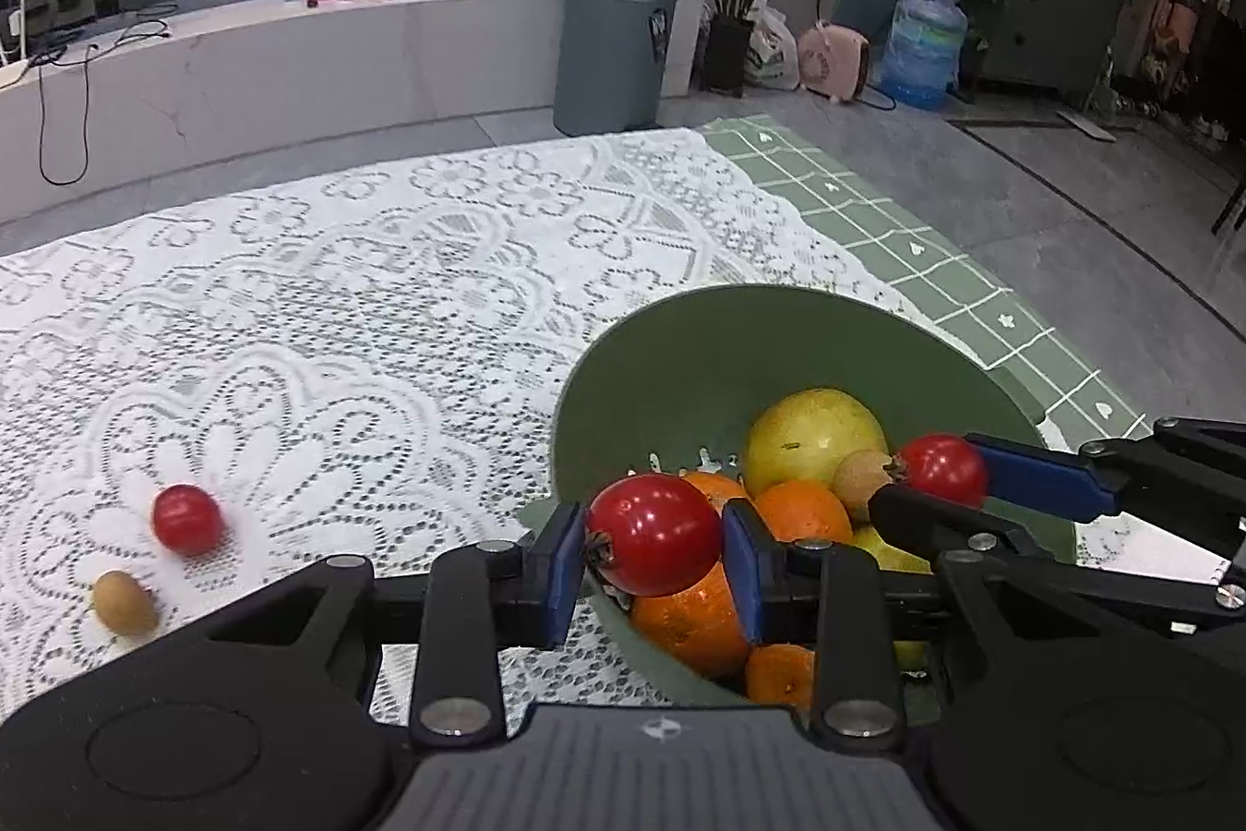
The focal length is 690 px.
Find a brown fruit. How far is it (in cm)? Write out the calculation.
Position in the image: (865, 471)
Edges: (845, 507), (877, 452)
Size in pixels = √((877 − 845)² + (507 − 452)²) = 64 px
Physical size ≈ 2.4 cm
Distance from the camera = focal length × physical size ÷ size in pixels = 690 × 2.4 ÷ 64 = 25.9 cm
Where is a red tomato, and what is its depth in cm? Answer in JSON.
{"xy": [654, 534], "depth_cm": 13.9}
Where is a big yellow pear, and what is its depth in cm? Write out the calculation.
Position in the image: (803, 438)
Edges: (744, 450), (881, 427)
Size in pixels = √((881 − 744)² + (450 − 427)²) = 139 px
Physical size ≈ 5.9 cm
Distance from the camera = focal length × physical size ÷ size in pixels = 690 × 5.9 ÷ 139 = 29.3 cm
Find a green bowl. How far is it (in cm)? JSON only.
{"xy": [680, 379], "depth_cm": 29.2}
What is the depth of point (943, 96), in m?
2.282
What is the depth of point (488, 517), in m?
0.280
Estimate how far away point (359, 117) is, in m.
1.381
